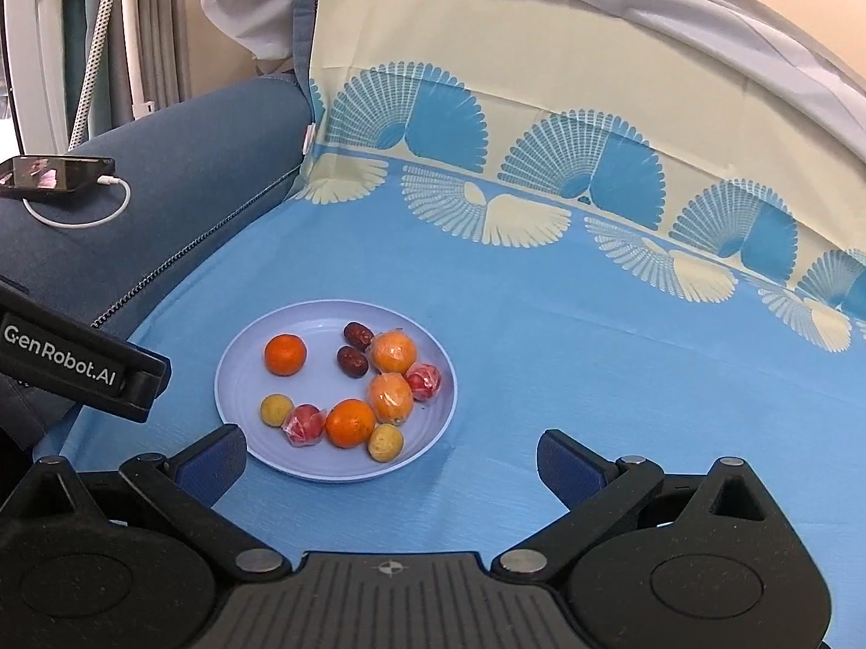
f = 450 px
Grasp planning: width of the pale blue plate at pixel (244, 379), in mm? 193 millimeters, roughly.
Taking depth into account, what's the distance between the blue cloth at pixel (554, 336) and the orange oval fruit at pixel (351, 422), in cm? Roughly 24.6 centimeters.
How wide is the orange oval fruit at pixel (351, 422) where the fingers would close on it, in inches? roughly 1.5 inches
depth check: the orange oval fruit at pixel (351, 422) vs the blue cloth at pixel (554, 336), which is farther I'd go with the blue cloth.
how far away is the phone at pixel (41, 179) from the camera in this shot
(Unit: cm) Depth: 30.1 centimeters.
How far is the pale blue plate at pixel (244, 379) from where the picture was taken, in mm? Around 366 millimeters.
